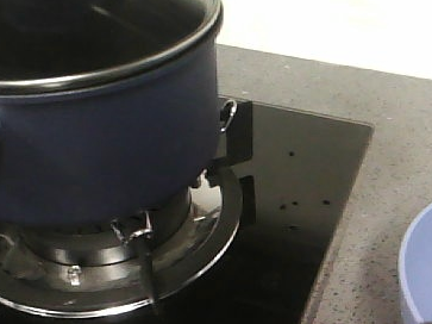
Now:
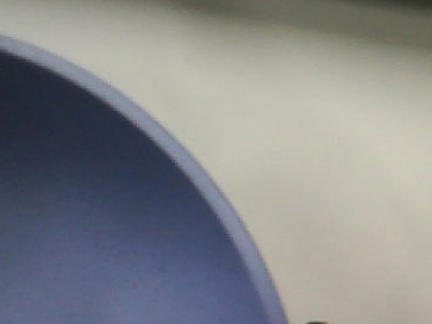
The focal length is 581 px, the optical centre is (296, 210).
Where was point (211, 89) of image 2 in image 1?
out of view
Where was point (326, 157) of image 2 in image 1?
out of view
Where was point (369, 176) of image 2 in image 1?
out of view
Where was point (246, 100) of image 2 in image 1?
out of view
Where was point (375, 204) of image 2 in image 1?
out of view
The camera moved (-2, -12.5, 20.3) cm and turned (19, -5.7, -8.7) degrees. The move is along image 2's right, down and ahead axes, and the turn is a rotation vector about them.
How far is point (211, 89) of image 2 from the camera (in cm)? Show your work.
Match in image 1: out of view, so can't triangulate
Depth by eye: about 35.5 cm
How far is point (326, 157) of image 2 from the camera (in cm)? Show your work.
Match in image 1: out of view, so can't triangulate
Depth by eye: about 34.7 cm
